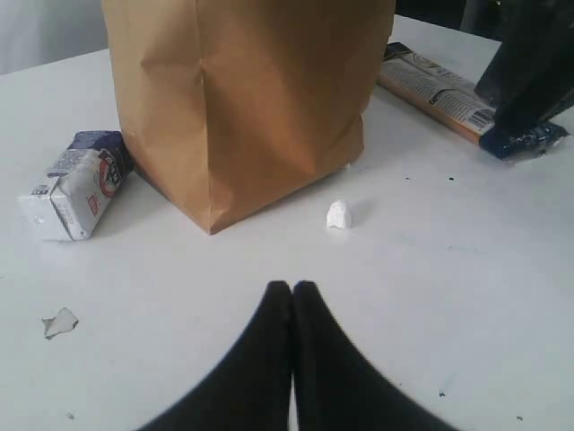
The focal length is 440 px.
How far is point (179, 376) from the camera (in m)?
0.27
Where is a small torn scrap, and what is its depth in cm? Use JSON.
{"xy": [65, 322], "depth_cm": 30.0}
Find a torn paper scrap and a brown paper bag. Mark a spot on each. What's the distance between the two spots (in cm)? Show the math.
Torn paper scrap: at (339, 219), depth ≈ 38.1 cm
Brown paper bag: at (242, 94), depth ≈ 31.0 cm
Offset across the image ≈ 11.9 cm
Depth offset = 38.1 - 31.0 = 7.1 cm
Total distance = √(offset across the image² + depth offset²) = √(11.9² + 7.1²) = 13.9 cm
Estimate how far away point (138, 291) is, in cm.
32.1
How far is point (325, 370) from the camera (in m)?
0.07
